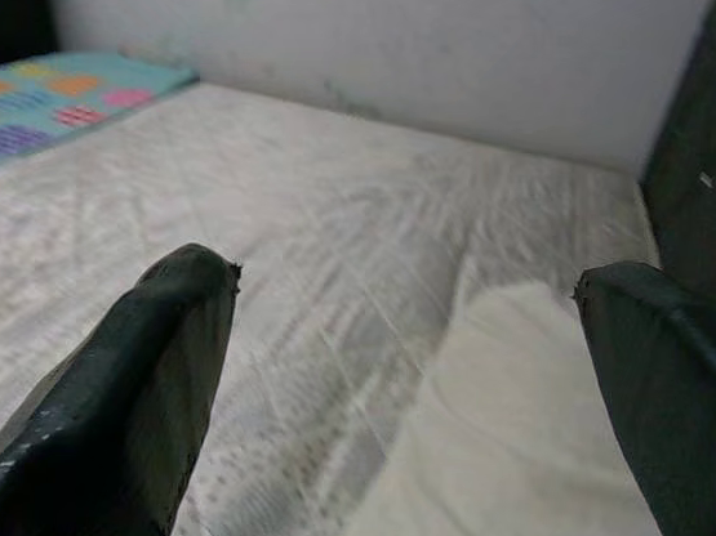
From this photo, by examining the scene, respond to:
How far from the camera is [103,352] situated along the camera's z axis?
6.3cm

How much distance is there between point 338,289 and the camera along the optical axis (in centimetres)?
77.9

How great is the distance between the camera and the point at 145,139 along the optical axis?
3.812 ft

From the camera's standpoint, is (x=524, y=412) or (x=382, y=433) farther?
(x=382, y=433)

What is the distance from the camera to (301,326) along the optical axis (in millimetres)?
705

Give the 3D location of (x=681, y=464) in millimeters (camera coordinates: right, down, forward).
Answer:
(44, 27, 72)

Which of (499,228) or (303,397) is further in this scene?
(499,228)

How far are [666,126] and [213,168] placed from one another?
0.950 metres

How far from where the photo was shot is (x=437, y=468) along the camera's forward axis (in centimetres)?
38.7

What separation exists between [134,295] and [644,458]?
0.080 m

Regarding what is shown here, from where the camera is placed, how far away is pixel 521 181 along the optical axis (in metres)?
1.143

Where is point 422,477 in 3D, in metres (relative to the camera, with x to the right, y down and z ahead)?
(0.047, 0.152, 0.389)

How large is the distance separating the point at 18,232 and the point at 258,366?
481mm

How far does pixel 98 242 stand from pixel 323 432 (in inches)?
19.16

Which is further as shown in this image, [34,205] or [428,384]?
[34,205]

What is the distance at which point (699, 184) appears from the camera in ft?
2.689

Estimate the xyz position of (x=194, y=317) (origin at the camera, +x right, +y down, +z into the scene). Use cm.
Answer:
(-2.3, 0.7, 7.6)

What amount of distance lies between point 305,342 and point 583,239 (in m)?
0.572

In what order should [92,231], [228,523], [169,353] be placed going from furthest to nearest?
[92,231] > [228,523] > [169,353]

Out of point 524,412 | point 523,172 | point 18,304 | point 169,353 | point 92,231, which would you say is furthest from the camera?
point 523,172

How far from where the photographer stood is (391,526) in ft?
1.205

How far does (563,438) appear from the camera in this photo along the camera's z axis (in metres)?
0.387

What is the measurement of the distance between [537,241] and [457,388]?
54.9 centimetres
